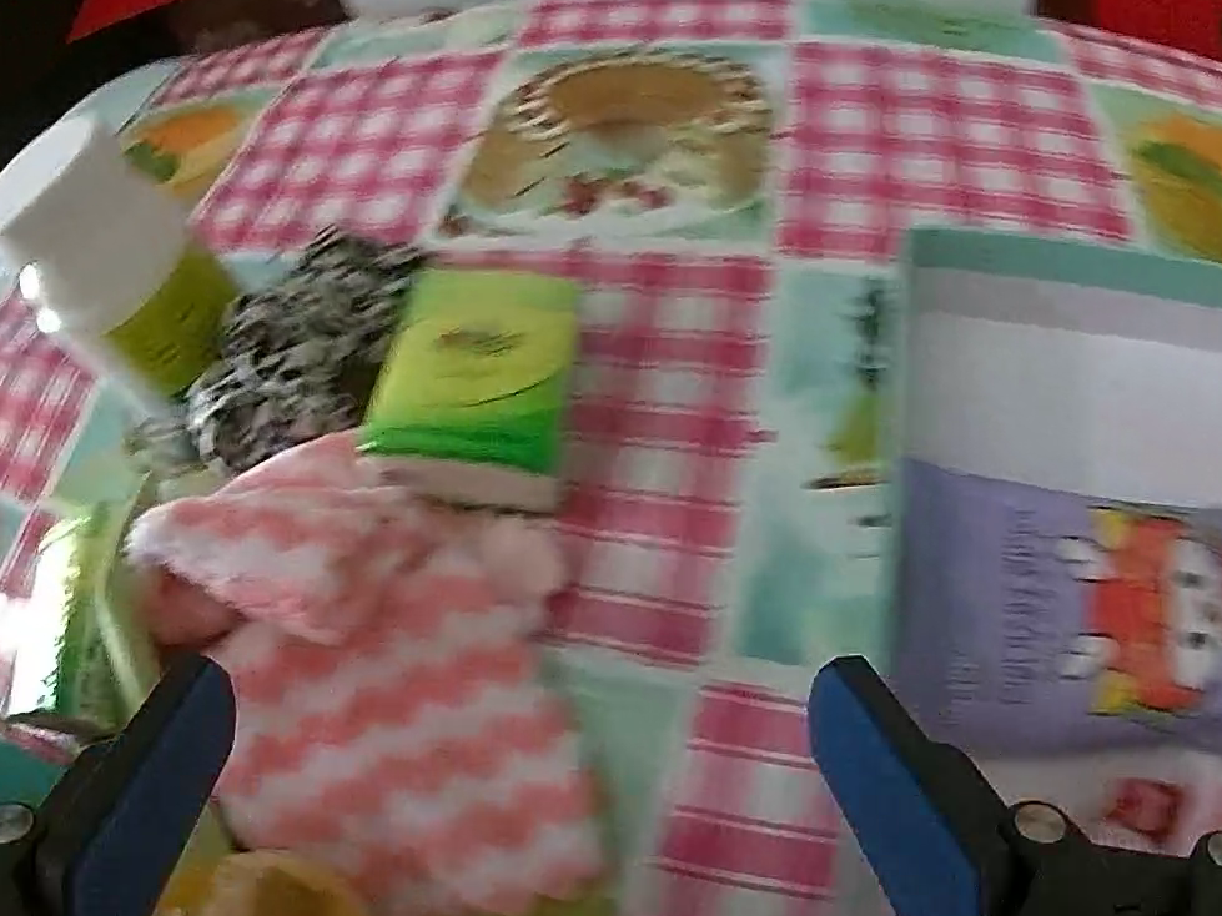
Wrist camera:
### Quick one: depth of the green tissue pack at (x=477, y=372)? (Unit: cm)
~18.7 centimeters

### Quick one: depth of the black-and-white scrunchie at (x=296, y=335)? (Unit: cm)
~20.8 centimeters

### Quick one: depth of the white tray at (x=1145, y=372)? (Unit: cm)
~15.6 centimeters

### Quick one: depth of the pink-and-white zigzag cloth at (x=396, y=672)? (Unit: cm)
~16.1 centimeters

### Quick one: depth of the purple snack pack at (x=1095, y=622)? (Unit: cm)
~11.9 centimeters

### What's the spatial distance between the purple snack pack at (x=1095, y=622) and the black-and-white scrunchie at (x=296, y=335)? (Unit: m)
~0.210 meters

